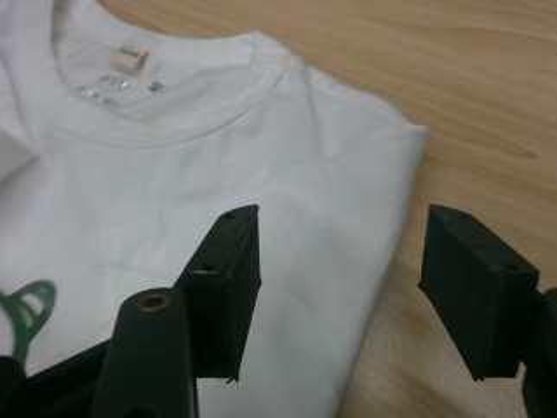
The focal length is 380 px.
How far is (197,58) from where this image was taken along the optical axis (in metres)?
0.184

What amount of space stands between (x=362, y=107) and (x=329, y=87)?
18 mm

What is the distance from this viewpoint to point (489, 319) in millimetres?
68

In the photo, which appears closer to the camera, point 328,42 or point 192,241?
point 192,241

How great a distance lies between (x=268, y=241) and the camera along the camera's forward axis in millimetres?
137

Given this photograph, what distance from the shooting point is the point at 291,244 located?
13.5 cm

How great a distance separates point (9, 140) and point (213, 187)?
9.6 cm

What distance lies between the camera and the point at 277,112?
0.163m

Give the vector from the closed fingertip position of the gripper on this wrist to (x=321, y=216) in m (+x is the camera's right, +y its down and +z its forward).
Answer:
(-0.003, -0.004, 0.027)

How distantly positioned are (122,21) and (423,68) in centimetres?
15.5

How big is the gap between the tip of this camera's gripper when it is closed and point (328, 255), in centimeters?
2.3

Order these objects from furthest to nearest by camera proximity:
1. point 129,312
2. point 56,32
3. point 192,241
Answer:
point 56,32, point 192,241, point 129,312

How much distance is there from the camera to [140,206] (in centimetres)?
15.0

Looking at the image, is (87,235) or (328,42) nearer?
(87,235)

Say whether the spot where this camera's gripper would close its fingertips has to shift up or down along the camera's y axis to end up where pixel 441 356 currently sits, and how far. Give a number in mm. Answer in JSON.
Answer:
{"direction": "down", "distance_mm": 39}

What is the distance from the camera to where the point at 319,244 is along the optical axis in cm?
13.4

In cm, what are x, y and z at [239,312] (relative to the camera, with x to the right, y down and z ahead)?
(-0.7, 2.0, 7.5)

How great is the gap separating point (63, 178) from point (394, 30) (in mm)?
162

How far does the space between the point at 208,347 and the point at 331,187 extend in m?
0.087

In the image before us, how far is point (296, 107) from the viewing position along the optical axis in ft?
0.536

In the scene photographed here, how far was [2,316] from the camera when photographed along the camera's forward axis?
13.7cm

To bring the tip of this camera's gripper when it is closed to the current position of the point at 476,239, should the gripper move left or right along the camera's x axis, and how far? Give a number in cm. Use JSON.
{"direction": "right", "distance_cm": 2.4}

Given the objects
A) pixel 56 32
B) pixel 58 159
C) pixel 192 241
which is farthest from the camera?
pixel 56 32

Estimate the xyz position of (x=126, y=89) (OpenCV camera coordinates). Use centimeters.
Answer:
(-6.9, -5.5, 18.0)

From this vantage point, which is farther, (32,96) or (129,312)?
(32,96)

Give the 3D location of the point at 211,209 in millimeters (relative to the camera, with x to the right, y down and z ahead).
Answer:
(-25, 0, 145)

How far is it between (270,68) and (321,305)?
0.111 m
